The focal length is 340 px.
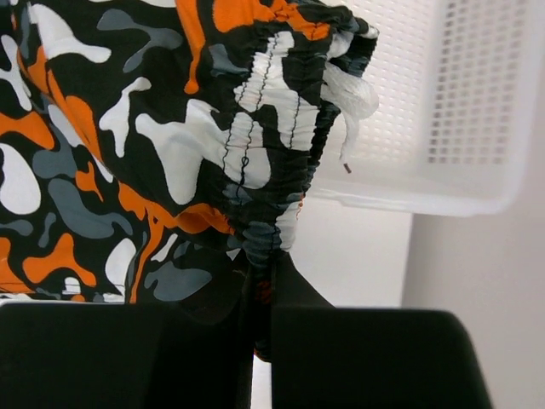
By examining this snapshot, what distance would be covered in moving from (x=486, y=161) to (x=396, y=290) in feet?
0.596

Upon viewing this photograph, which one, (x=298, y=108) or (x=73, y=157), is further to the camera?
(x=73, y=157)

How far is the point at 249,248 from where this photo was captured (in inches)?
4.24

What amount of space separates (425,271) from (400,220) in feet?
0.249

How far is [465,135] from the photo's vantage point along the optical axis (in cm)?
36.3

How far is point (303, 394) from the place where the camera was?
0.095 feet

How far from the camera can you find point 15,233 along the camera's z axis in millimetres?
219

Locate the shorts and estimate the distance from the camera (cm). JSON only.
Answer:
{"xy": [170, 128], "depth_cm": 11.3}

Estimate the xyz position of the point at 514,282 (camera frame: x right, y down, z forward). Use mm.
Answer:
(233, 80, 328)

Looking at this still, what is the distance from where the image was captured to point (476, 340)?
35.8 centimetres

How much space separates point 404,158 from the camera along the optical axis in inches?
15.41

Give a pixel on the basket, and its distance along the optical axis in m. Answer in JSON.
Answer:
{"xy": [451, 101], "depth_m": 0.379}

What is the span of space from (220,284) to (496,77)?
1.231 ft

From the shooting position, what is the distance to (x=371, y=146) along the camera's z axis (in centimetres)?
37.3

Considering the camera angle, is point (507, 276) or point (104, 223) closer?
point (104, 223)

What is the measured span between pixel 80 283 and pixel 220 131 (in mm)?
187

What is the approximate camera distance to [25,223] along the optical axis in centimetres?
22.0

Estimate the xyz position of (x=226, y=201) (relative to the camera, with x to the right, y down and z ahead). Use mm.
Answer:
(-17, 0, 107)

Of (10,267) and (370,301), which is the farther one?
(370,301)
